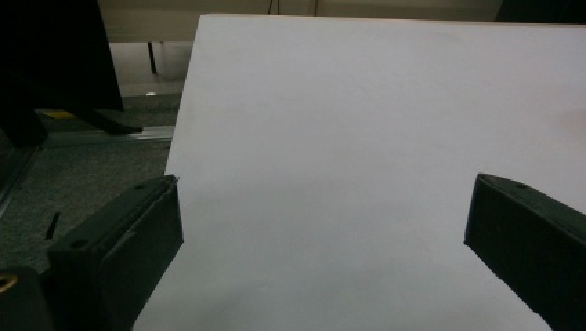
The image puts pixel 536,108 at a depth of 11.7 in.
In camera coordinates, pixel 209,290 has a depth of 5.5 in.
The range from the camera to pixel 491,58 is 15.1 in.
